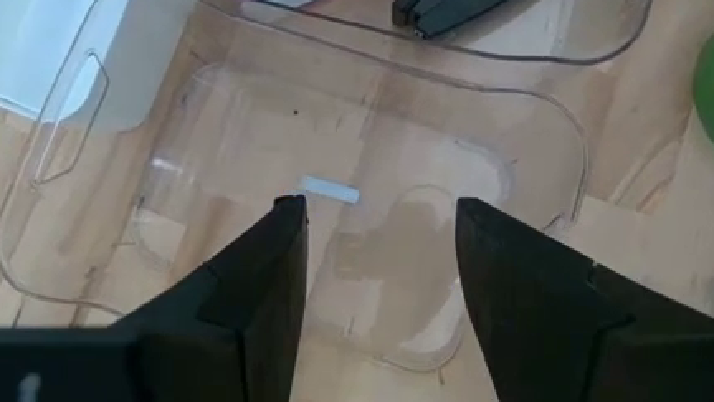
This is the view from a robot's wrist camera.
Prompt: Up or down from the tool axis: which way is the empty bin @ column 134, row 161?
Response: down

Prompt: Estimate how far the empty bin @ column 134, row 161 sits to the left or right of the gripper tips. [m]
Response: 0.152 meters left

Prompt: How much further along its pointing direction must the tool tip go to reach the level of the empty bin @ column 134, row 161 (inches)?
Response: 9.7 inches

